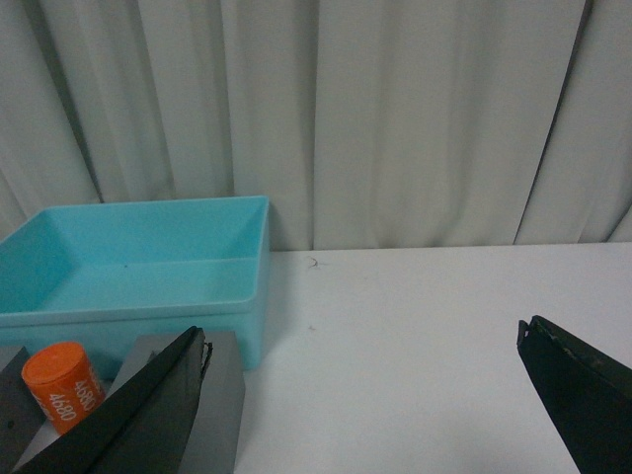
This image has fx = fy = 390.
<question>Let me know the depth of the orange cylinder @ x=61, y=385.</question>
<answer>0.321m</answer>
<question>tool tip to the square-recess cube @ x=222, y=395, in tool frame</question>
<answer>0.080m to the left, 0.183m down, 0.125m forward</answer>
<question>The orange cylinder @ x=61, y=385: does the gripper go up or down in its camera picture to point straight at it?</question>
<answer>Down</answer>
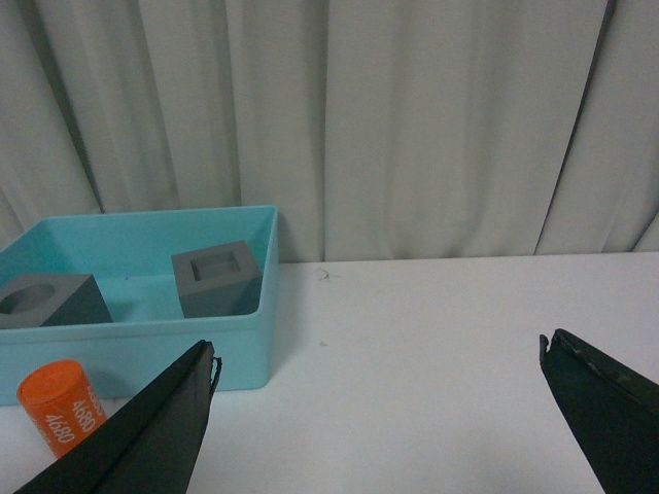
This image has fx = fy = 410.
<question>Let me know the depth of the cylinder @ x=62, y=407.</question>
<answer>0.320m</answer>
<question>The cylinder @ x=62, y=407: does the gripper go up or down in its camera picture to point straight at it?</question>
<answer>Down</answer>
